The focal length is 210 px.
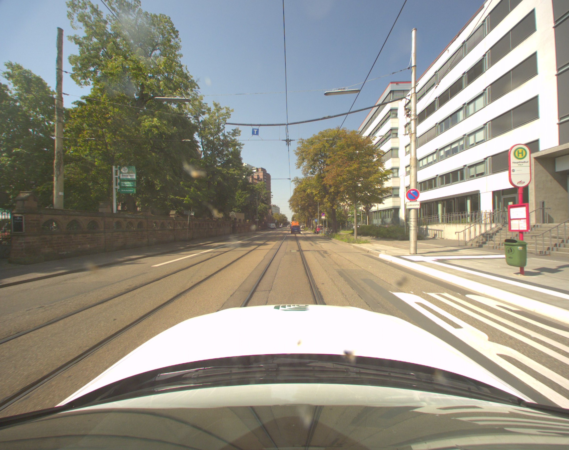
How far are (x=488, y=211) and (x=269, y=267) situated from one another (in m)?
21.5

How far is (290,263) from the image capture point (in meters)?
8.55

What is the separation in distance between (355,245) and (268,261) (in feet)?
27.8

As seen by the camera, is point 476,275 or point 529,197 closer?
point 476,275

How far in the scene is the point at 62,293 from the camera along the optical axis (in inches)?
201

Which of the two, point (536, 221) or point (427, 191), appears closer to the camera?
point (536, 221)

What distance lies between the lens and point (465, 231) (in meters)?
16.3

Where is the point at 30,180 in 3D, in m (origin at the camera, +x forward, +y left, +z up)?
(24.54, 29.68, 4.90)

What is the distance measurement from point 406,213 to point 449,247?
2158 cm

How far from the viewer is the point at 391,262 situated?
931 centimetres

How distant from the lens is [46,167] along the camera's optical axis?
84.3 ft

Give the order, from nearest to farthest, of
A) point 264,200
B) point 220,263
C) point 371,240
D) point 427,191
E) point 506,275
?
point 506,275 < point 220,263 < point 371,240 < point 427,191 < point 264,200

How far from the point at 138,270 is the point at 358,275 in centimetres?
778

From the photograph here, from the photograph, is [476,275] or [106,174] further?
[106,174]

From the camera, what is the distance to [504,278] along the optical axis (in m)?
5.57

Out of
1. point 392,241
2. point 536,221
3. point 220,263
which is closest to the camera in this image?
point 220,263

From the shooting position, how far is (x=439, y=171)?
2526 cm

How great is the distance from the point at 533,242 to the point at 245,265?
13.4 m

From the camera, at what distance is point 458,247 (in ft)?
40.6

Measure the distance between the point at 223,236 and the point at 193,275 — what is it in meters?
25.2

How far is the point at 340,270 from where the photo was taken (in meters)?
7.17

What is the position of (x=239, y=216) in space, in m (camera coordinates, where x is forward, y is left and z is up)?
(52.16, 11.92, 1.73)

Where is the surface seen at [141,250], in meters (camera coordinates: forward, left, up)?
(13.63, 9.43, -1.68)
